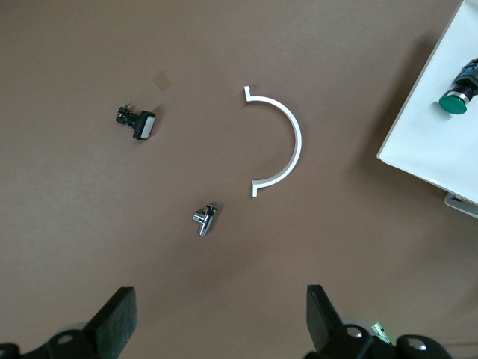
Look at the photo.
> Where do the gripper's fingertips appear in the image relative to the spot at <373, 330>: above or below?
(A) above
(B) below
A
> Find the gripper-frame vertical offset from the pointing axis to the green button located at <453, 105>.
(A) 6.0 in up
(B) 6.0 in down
A
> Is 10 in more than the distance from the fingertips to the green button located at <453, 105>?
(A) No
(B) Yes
A
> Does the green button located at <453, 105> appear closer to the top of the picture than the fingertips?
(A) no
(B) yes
B
